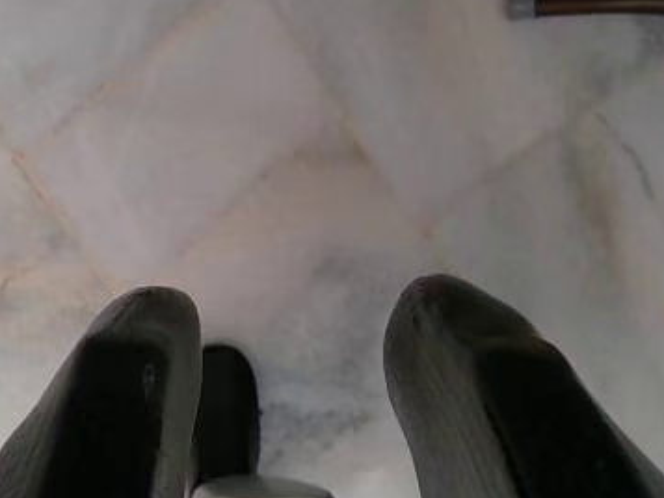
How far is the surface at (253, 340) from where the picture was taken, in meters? Around 0.67 meters.
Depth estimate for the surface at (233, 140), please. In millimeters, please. Roughly 675 millimeters from the viewpoint.
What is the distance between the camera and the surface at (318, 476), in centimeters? 67 centimeters.
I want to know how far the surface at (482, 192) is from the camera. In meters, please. I'd say 0.72 meters.
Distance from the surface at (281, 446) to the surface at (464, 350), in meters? Estimated: 0.61 meters.
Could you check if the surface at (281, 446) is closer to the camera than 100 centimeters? Yep.
